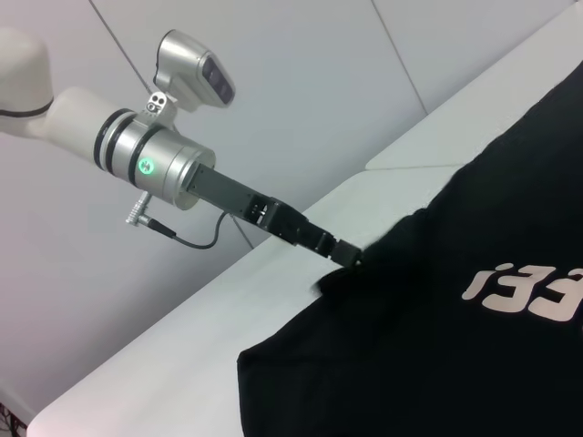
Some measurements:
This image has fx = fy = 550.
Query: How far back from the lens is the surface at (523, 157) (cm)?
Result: 59 cm
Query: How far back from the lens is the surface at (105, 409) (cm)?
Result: 61 cm
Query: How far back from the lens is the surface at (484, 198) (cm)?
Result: 55 cm
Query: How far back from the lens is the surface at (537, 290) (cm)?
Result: 38 cm
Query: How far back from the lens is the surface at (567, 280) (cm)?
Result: 37 cm
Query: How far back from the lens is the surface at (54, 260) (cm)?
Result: 79 cm
